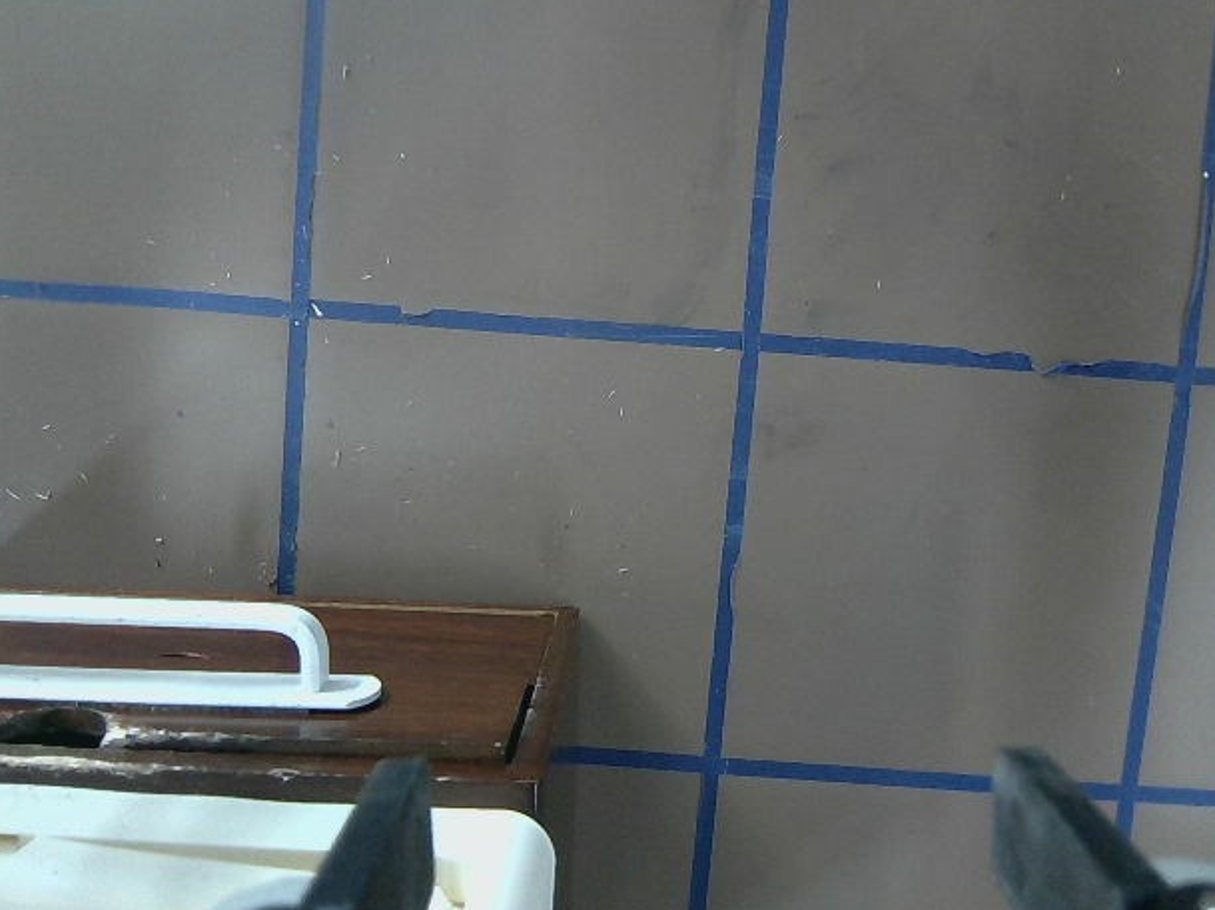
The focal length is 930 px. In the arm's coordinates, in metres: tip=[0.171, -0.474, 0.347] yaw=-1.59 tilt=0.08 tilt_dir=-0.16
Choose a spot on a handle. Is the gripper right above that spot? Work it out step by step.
Handle: pixel (258, 689)
Going straight down, the gripper lands at: (657, 531)
Offset right in the image ≈ -0.162 m
Offset up in the image ≈ -0.041 m
Image right, in the arm's axes = (cos(yaw), sin(yaw)) = (cos(-1.59), sin(-1.59)) = (-0.019, -1.000)
Image up, in the arm's axes = (-sin(yaw), cos(yaw)) = (1.000, -0.019)
Move = offset right * image right + offset up * image up = -0.162 * (-0.019, -1.000) + (-0.041) * (1.000, -0.019) = (-0.038, 0.163) m
Goal = tip + move = (0.171, -0.474) + (-0.038, 0.163) = (0.133, -0.311) m
Distance to move = sqrt((-0.038)^2 + 0.163^2) = 0.167 m
Lined up (within 0.02 m)? 0.167 >= 0.02, so no
